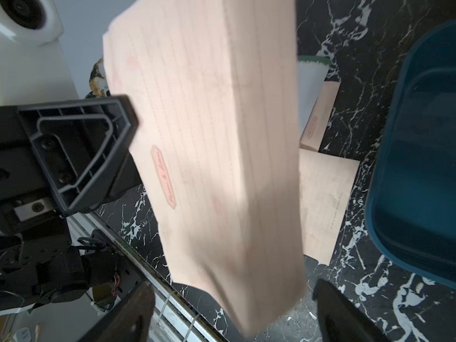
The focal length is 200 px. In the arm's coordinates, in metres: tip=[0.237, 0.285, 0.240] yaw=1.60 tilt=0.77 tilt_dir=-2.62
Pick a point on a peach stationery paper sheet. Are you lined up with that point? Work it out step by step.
Peach stationery paper sheet: pixel (214, 152)
Spot straight below the gripper: (298, 243)
Offset right in the image ≈ 0.003 m
Offset up in the image ≈ 0.057 m
Image right, in the arm's axes = (cos(yaw), sin(yaw)) = (cos(1.60), sin(1.60)) = (-0.029, 1.000)
Image up, in the arm's axes = (-sin(yaw), cos(yaw)) = (-1.000, -0.029)
Move = offset right * image right + offset up * image up = 0.003 * (-0.029, 1.000) + 0.057 * (-1.000, -0.029) = (-0.057, 0.001) m
New position = tip + move = (0.237, 0.285) + (-0.057, 0.001) = (0.180, 0.286) m
Distance to move = sqrt((-0.057)^2 + 0.001^2) = 0.057 m
Lined up (within 0.02 m)? 0.057 >= 0.02, so no
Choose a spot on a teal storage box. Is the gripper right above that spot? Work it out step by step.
Teal storage box: pixel (449, 152)
Spot straight below the gripper: (298, 243)
Offset right in the image ≈ 0.179 m
Offset up in the image ≈ 0.107 m
Image right, in the arm's axes = (cos(yaw), sin(yaw)) = (cos(1.60), sin(1.60)) = (-0.029, 1.000)
Image up, in the arm's axes = (-sin(yaw), cos(yaw)) = (-1.000, -0.029)
Move = offset right * image right + offset up * image up = 0.179 * (-0.029, 1.000) + 0.107 * (-1.000, -0.029) = (-0.112, 0.176) m
New position = tip + move = (0.237, 0.285) + (-0.112, 0.176) = (0.125, 0.461) m
Distance to move = sqrt((-0.112)^2 + 0.176^2) = 0.209 m
Lined up (within 0.02 m)? 0.209 >= 0.02, so no
